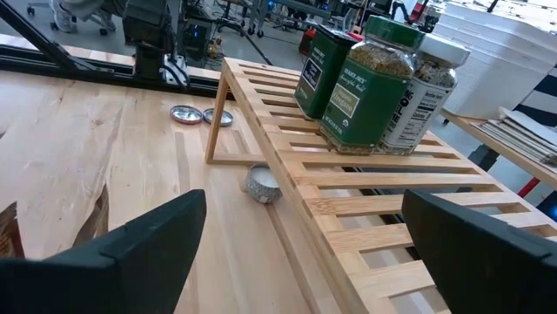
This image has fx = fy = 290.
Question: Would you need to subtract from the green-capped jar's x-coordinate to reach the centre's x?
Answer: yes

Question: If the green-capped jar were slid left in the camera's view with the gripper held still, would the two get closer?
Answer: yes

